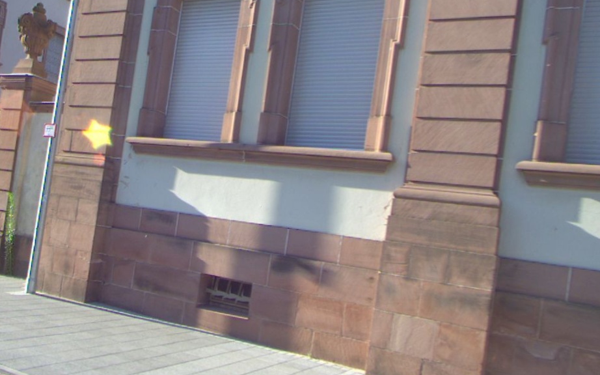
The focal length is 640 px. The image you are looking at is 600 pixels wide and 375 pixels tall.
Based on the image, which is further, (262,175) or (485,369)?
(262,175)

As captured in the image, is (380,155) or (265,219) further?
(265,219)

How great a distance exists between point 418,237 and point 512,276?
3.29 feet

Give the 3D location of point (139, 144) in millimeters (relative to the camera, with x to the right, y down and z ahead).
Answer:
(-2363, -614, 9239)

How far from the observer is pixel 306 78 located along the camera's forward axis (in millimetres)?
8681

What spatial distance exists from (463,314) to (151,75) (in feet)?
17.6

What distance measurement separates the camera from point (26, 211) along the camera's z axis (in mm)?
10723

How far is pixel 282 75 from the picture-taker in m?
8.55

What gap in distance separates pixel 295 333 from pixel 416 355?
1.49m

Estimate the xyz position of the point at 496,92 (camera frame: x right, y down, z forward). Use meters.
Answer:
(2.03, -0.96, 7.33)

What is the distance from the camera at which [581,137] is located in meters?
7.32

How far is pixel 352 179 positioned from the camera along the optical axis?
314 inches

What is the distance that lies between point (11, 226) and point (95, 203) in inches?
100

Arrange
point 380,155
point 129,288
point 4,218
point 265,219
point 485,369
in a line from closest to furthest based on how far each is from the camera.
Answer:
point 485,369 → point 380,155 → point 265,219 → point 129,288 → point 4,218

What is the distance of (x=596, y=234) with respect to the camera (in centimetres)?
692

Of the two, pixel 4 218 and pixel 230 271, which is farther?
pixel 4 218

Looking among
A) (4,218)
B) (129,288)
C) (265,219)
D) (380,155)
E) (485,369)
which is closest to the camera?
(485,369)

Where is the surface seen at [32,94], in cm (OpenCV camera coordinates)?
(-478, -160, 1092)

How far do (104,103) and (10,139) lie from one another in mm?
2652

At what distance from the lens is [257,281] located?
8.23 meters

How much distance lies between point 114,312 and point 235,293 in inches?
67.9

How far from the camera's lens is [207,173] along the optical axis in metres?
8.80

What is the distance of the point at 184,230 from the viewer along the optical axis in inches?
347
